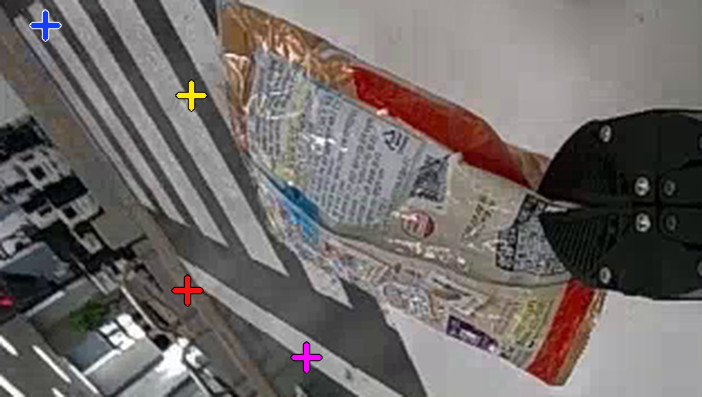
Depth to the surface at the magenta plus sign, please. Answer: Roughly 4.71 m.
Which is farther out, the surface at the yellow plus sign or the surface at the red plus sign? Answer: The surface at the red plus sign.
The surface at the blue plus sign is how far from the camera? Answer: Roughly 4.34 m.
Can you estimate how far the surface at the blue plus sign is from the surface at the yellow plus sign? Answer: Roughly 2.35 m.
